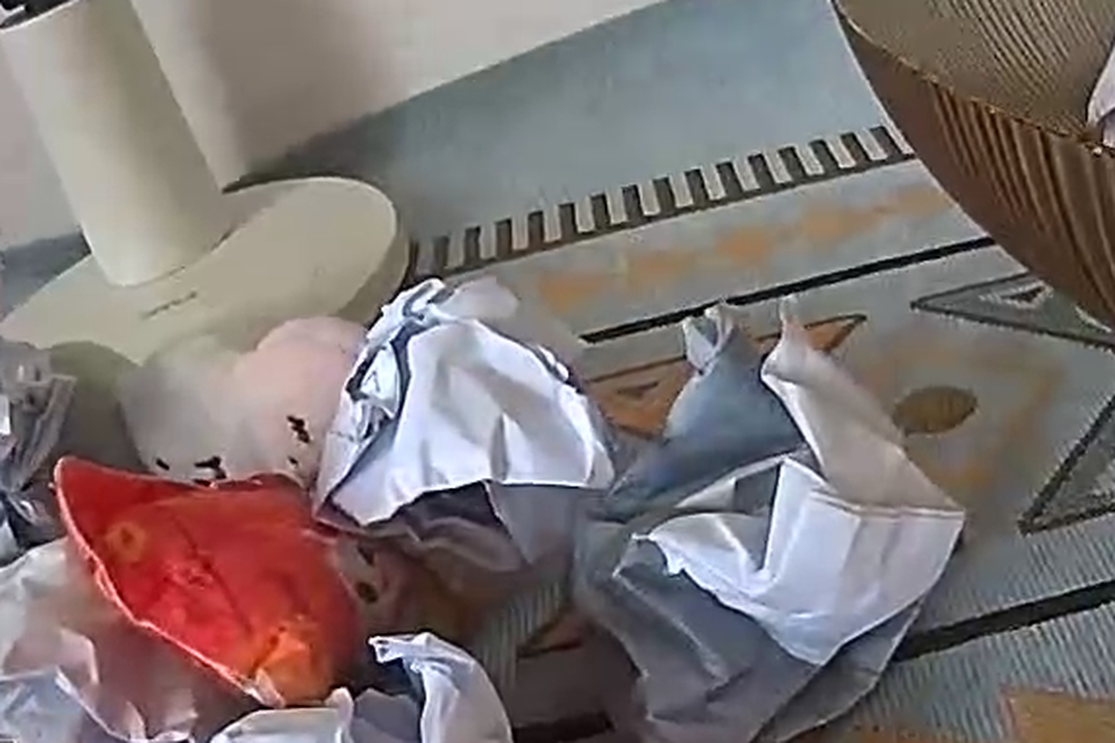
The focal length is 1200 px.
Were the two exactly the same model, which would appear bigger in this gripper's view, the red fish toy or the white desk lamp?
the red fish toy
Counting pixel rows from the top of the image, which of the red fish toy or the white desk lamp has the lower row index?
the white desk lamp
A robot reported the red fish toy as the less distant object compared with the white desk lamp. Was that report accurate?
yes
